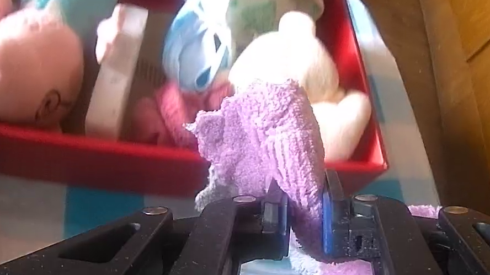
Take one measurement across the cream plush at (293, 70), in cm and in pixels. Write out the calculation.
True size ≈ 9.6 cm
Opposite edges: (254, 40), (366, 125)
Size in pixels = √((366 − 254)² + (125 − 40)²) = 141 px
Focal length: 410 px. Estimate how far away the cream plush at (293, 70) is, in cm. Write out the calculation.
Depth = focal length × true size ÷ size in pixels = 410 × 9.6 ÷ 141 = 27.9 cm
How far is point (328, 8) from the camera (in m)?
0.372
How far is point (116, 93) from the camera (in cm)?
22.7
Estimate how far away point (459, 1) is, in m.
0.893
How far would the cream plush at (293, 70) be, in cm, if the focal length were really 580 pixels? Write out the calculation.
Depth = focal length × true size ÷ size in pixels = 580 × 9.6 ÷ 141 = 39.5 cm
